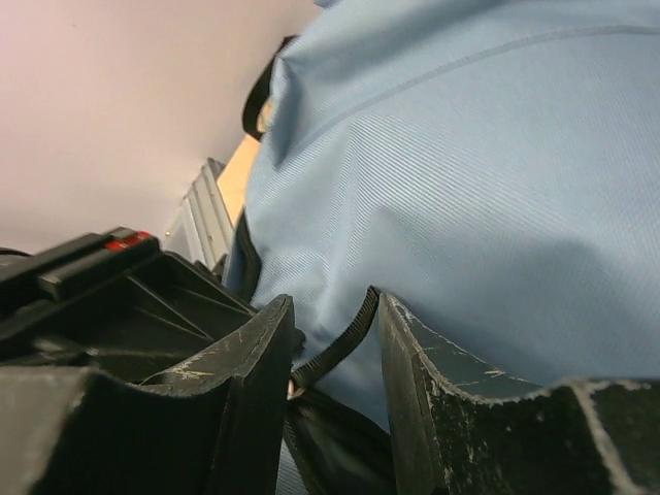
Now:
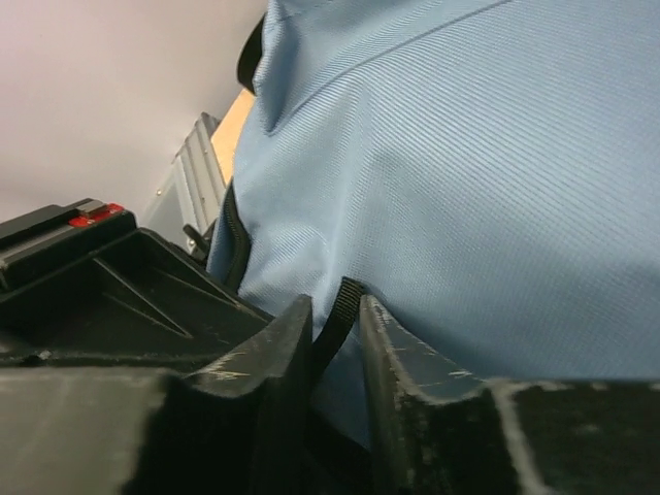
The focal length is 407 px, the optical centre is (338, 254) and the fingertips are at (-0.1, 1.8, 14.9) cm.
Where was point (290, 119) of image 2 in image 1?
[296, 156]
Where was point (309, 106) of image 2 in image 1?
[313, 145]
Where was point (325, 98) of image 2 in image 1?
[326, 138]
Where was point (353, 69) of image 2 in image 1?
[348, 114]
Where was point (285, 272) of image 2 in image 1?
[292, 287]
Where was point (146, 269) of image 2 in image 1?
[170, 287]
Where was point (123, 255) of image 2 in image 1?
[150, 274]
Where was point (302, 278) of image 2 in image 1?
[306, 292]
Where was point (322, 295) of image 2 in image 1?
[324, 305]
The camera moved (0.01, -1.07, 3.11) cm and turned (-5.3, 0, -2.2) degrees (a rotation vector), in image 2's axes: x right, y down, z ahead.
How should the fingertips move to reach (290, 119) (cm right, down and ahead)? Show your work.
Match in image 1: (296, 156)
Lens distortion: small
Without the rotation = (296, 156) rotated by (5.3, 0, 2.2) degrees = (299, 114)
Parallax in x = 299 - 290 = 9 px, too small to triangulate
Estimated depth ≈ 16.2 cm
Right of the camera = (x - centre x) × depth / focal length = (290 - 338) × 16.2 / 407 = -1.9 cm
Down from the camera = (y - centre y) × depth / focal length = (119 - 254) × 16.2 / 407 = -5.4 cm
From the fingertips = (right, down, depth) - fingertips = (-1.9, -5.4, 16.2) - (-0.1, 1.8, 14.9) = (-1.8, -7.2, 1.3) cm
Between the fingers? no
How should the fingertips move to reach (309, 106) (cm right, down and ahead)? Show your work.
Match in image 1: (313, 145)
Lens distortion: small
Without the rotation = (313, 145) rotated by (5.3, 0, 2.2) degrees = (317, 103)
Parallax in x = 317 - 309 = 8 px, too small to triangulate
Estimated depth ≈ 15.3 cm
Right of the camera = (x - centre x) × depth / focal length = (309 - 338) × 15.3 / 407 = -1.1 cm
Down from the camera = (y - centre y) × depth / focal length = (106 - 254) × 15.3 / 407 = -5.6 cm
From the fingertips = (right, down, depth) - fingertips = (-1.1, -5.6, 15.3) - (-0.1, 1.8, 14.9) = (-1.0, -7.4, 0.4) cm
Between the fingers? no
